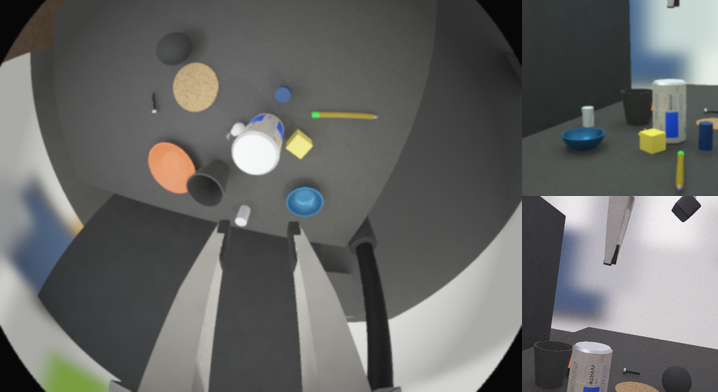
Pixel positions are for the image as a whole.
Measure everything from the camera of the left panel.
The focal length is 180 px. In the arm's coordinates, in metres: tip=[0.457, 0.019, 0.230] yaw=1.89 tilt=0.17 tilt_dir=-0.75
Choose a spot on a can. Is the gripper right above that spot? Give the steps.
Can: pixel (258, 144)
Where the gripper would land: (283, 123)
Offset right in the picture ≈ -0.024 m
Offset up in the picture ≈ 0.002 m
Picture right, in the arm's axes = (cos(yaw), sin(yaw)) = (cos(1.89), sin(1.89)) = (-0.314, 0.949)
Picture up, in the arm's axes = (-sin(yaw), cos(yaw)) = (-0.949, -0.314)
Move = offset right * picture right + offset up * picture up = -0.024 * (-0.314, 0.949) + 0.002 * (-0.949, -0.314) = (0.006, -0.023) m
Goal = tip + move = (0.457, 0.019) + (0.006, -0.023) = (0.463, -0.004) m
Length of the move = sqrt(0.006^2 + (-0.023)^2) = 0.024 m
Lined up (within 0.02 m)? 0.024 >= 0.02, so no
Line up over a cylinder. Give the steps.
Cylinder: pixel (283, 93)
Where the gripper would land: (283, 123)
Offset right in the picture ≈ 0.000 m
Offset up in the picture ≈ 0.061 m
Picture right, in the arm's axes = (cos(yaw), sin(yaw)) = (cos(1.89), sin(1.89)) = (-0.314, 0.949)
Picture up, in the arm's axes = (-sin(yaw), cos(yaw)) = (-0.949, -0.314)
Move = offset right * picture right + offset up * picture up = 0.000 * (-0.314, 0.949) + 0.061 * (-0.949, -0.314) = (-0.058, -0.019) m
Goal = tip + move = (0.457, 0.019) + (-0.058, -0.019) = (0.399, 0.000) m
Length of the move = sqrt((-0.058)^2 + (-0.019)^2) = 0.061 m
Lined up to begin with (within 0.02 m)? 0.061 >= 0.02, so no
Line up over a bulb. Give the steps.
Bulb: pixel (236, 131)
Where the gripper would land: (283, 123)
Offset right in the picture ≈ -0.085 m
Offset up in the picture ≈ -0.014 m
Picture right, in the arm's axes = (cos(yaw), sin(yaw)) = (cos(1.89), sin(1.89)) = (-0.314, 0.949)
Picture up, in the arm's axes = (-sin(yaw), cos(yaw)) = (-0.949, -0.314)
Move = offset right * picture right + offset up * picture up = -0.085 * (-0.314, 0.949) + (-0.014) * (-0.949, -0.314) = (0.040, -0.076) m
Goal = tip + move = (0.457, 0.019) + (0.040, -0.076) = (0.497, -0.057) m
Length of the move = sqrt(0.040^2 + (-0.076)^2) = 0.086 m
Lined up to begin with (within 0.02 m)? 0.086 >= 0.02, so no
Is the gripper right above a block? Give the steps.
Block: pixel (299, 143)
Where the gripper would land: (283, 123)
Offset right in the picture ≈ 0.033 m
Offset up in the picture ≈ -0.026 m
Picture right, in the arm's axes = (cos(yaw), sin(yaw)) = (cos(1.89), sin(1.89)) = (-0.314, 0.949)
Picture up, in the arm's axes = (-sin(yaw), cos(yaw)) = (-0.949, -0.314)
Move = offset right * picture right + offset up * picture up = 0.033 * (-0.314, 0.949) + (-0.026) * (-0.949, -0.314) = (0.014, 0.039) m
Goal = tip + move = (0.457, 0.019) + (0.014, 0.039) = (0.471, 0.058) m
Length of the move = sqrt(0.014^2 + 0.039^2) = 0.041 m
Lined up (within 0.02 m)? 0.041 >= 0.02, so no
